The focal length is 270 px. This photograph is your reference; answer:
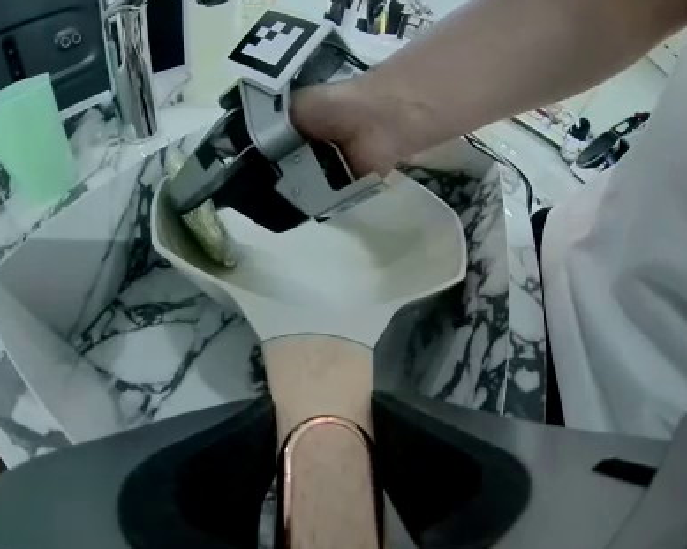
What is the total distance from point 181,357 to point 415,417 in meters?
0.245

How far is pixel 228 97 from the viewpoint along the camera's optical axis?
158 mm

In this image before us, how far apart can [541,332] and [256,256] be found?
0.278 m

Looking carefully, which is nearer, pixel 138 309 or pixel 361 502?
pixel 361 502

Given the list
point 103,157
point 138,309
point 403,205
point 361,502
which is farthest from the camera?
point 403,205

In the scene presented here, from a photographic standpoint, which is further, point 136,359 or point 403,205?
point 403,205

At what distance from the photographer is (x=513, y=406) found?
110 millimetres

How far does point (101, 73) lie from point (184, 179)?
0.571 feet

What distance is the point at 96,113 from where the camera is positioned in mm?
182

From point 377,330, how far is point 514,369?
0.075 metres

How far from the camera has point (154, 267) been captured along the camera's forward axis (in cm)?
27.7

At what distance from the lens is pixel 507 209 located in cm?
21.7

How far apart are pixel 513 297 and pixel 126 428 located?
1.072ft

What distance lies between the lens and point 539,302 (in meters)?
0.155

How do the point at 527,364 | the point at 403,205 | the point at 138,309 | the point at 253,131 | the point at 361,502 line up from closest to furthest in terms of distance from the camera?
the point at 361,502
the point at 527,364
the point at 253,131
the point at 138,309
the point at 403,205

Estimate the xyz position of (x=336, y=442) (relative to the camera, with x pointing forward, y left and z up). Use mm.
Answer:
(83, 2, -57)

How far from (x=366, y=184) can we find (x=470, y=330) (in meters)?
0.124

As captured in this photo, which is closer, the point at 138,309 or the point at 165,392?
the point at 165,392

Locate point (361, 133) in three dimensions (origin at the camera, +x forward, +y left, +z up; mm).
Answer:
(172, -13, 97)

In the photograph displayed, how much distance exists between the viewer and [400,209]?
0.340 metres

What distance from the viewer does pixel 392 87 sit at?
156mm

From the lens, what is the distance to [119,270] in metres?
0.231

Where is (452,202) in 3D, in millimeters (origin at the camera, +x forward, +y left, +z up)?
(356, -153, 100)
